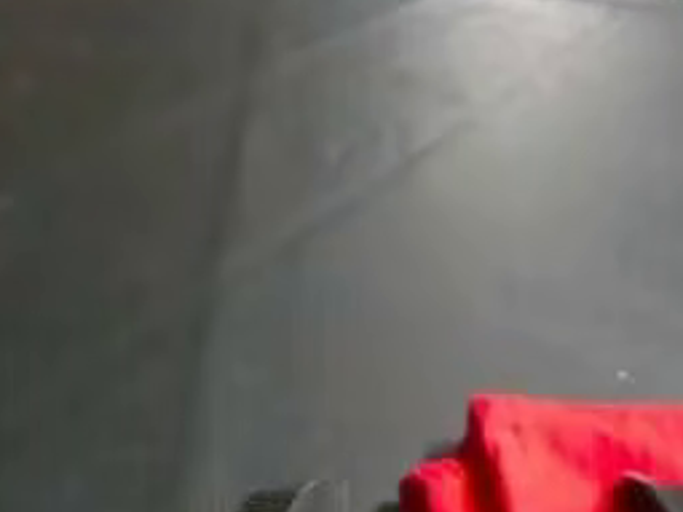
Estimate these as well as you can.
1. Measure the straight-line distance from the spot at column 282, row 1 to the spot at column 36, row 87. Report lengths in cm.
13.4 cm
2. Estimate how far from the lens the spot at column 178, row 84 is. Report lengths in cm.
36.4 cm
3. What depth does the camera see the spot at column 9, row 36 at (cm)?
37.3 cm
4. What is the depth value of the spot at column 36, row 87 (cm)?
34.7 cm
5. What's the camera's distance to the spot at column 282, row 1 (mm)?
431 mm
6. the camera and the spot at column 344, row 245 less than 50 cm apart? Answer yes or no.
yes
